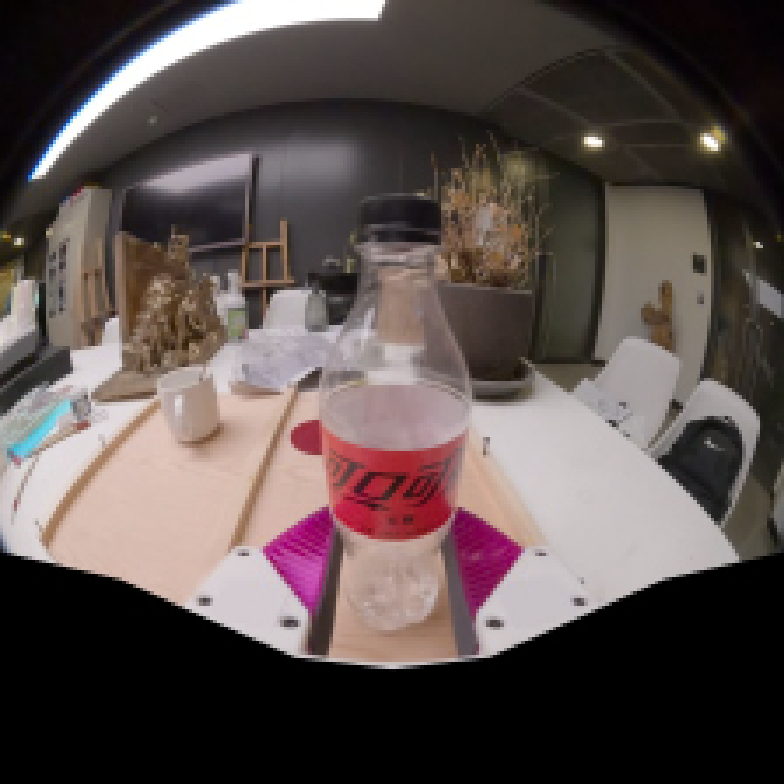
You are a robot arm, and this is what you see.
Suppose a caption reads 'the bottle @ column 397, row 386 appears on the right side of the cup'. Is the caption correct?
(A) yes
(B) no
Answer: A
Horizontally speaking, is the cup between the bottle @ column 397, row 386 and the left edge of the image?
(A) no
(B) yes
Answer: B
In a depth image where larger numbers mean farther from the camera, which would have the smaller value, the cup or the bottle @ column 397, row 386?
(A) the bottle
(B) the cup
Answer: A
